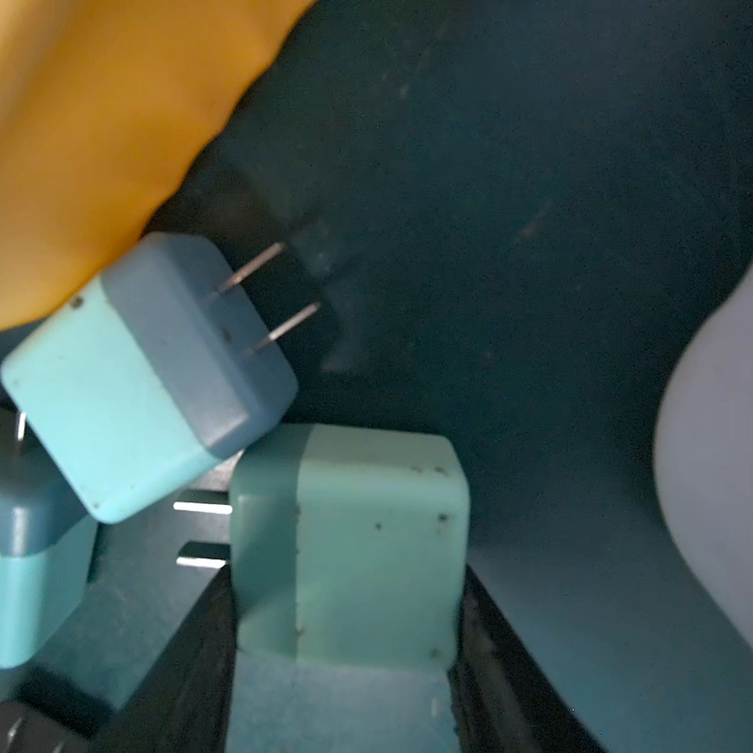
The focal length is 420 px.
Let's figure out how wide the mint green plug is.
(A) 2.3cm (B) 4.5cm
B
